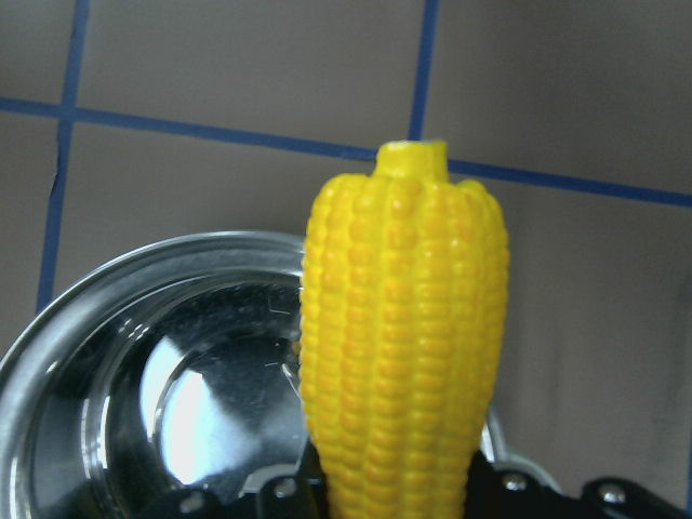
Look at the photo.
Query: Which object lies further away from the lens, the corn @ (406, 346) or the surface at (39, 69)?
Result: surface at (39, 69)
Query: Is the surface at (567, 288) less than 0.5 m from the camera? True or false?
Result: true
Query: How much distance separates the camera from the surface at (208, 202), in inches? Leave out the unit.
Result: 14.0
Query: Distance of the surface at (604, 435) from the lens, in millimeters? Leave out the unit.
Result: 374
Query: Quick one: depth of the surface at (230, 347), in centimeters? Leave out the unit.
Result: 32.3
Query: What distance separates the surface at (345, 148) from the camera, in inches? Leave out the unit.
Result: 14.2
